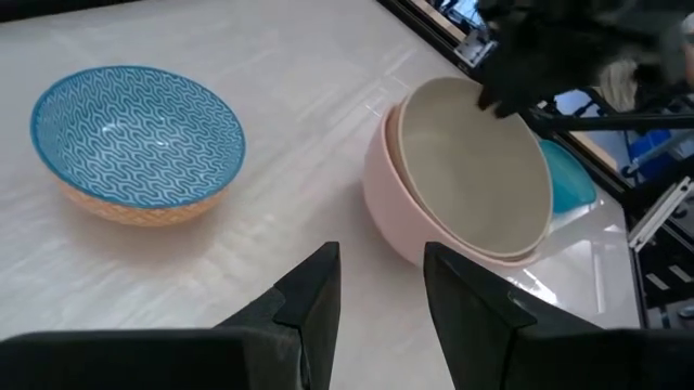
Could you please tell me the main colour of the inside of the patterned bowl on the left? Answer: The inside of the patterned bowl is mainly blue.
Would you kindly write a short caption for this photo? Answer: A patterned bowl sits on a pale, shiny surface near a tilted stack of plain bowls, with black gripper fingers in the foreground.
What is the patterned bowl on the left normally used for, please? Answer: Holding or serving food
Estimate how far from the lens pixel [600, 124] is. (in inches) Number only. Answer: 25.6
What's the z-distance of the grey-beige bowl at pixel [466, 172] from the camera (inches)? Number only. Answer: 14.7
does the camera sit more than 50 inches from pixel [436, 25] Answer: no
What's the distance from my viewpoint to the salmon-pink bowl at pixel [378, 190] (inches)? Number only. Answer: 11.3
